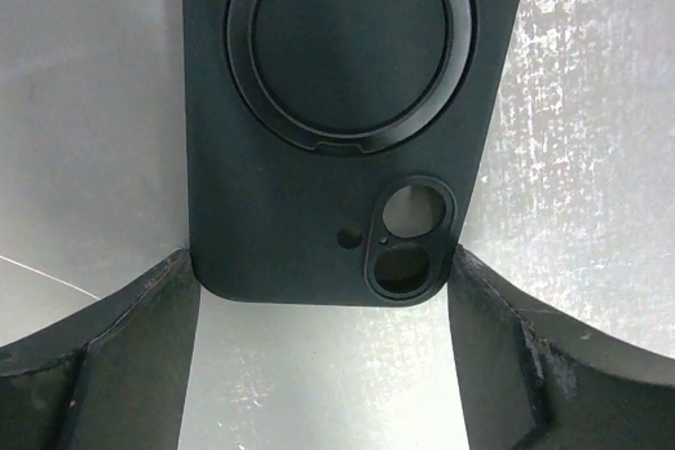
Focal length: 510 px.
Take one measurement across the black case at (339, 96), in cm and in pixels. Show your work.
Real size: about 7.5 cm
Opposite edges: (186, 96), (494, 96)
Size in pixels = 494 - 186 = 308 px
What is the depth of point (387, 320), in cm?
16.4
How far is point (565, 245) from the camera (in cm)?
15.5
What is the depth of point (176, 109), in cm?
12.9
